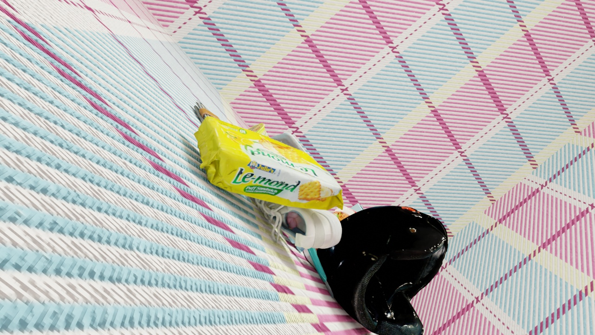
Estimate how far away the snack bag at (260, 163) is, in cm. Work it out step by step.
Edges: (197, 146), (341, 195)
Physical size ~ 25.0 cm
Apparent size = sqrt((341 - 197)**2 + (195 - 146)**2) = 152 px
Focal length ~ 430 px
Depth = focal length * physical size / apparent size = 430 * 25.0 / 152 = 70.7 cm
